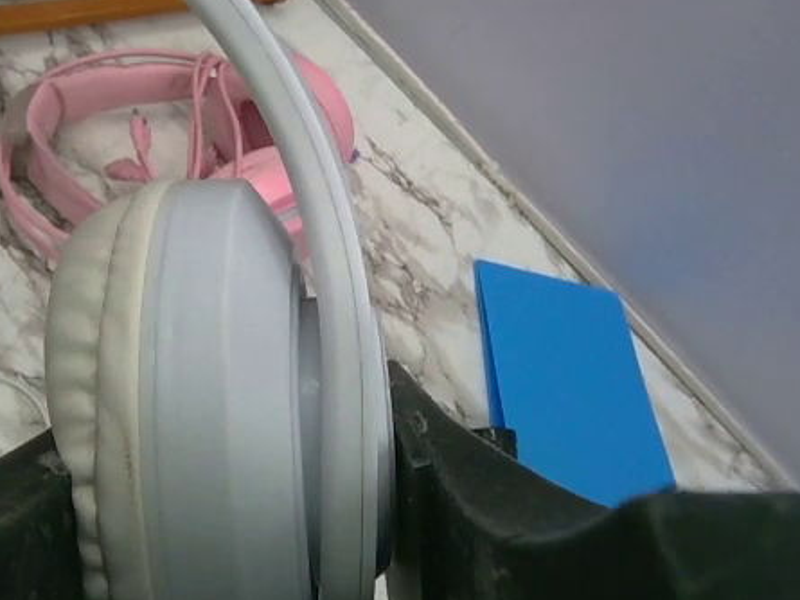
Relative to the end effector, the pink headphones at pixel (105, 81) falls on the left.
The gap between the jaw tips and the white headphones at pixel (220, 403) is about 5.9 centimetres.
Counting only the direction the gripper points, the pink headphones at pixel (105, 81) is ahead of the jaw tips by 31.3 centimetres.
